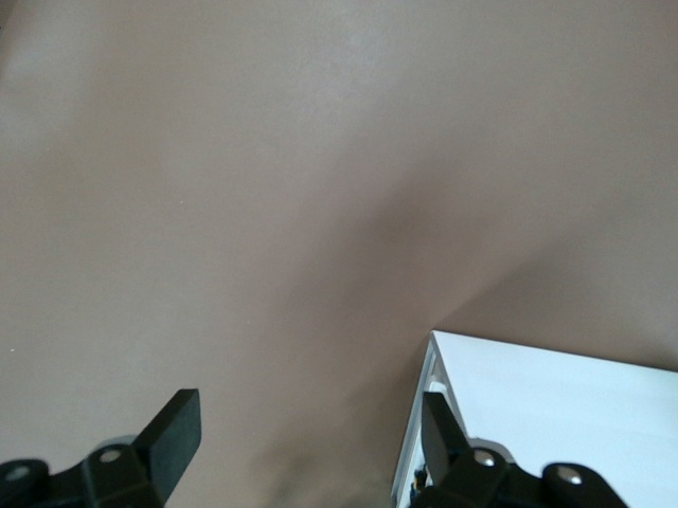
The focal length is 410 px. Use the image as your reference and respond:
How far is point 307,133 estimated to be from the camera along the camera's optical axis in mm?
437

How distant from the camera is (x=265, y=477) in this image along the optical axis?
0.600 m

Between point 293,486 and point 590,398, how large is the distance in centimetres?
42.4

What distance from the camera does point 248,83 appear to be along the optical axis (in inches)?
16.62

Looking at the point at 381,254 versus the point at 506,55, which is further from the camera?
the point at 381,254

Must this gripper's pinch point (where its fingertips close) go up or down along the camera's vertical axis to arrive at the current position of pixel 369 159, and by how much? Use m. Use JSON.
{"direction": "up", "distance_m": 0.164}

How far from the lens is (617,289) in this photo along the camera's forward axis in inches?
19.10

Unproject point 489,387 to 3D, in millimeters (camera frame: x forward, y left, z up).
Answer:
(402, -146, -130)

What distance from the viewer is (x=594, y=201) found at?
1.479 ft

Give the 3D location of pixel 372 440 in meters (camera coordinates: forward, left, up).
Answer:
(0.572, -0.043, -0.260)

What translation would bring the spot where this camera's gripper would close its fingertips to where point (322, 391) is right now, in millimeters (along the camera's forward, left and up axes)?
(383, 15, -121)

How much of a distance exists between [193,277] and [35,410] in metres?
0.325

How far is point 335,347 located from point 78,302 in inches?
13.00

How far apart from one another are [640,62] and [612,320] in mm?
289

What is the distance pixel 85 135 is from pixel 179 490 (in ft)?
1.688

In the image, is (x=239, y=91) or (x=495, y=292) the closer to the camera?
(x=239, y=91)

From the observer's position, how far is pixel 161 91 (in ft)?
1.404

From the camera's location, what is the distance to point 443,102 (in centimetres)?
42.2

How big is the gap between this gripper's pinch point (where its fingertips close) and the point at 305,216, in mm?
323

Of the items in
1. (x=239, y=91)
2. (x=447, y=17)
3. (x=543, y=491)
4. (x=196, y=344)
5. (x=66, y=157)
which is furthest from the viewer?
(x=196, y=344)

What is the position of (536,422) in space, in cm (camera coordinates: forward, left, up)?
(36.1, -17.3, -14.9)

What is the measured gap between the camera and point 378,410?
1.820ft

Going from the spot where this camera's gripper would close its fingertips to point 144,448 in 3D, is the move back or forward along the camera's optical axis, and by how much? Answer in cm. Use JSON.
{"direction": "back", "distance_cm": 4.9}

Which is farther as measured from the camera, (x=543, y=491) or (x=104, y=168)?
(x=104, y=168)

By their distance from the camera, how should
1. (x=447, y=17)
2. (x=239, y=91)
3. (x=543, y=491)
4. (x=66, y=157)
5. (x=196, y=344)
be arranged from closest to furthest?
(x=543, y=491)
(x=447, y=17)
(x=239, y=91)
(x=66, y=157)
(x=196, y=344)

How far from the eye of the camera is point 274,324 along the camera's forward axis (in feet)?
1.692

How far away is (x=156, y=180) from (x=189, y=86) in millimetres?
110
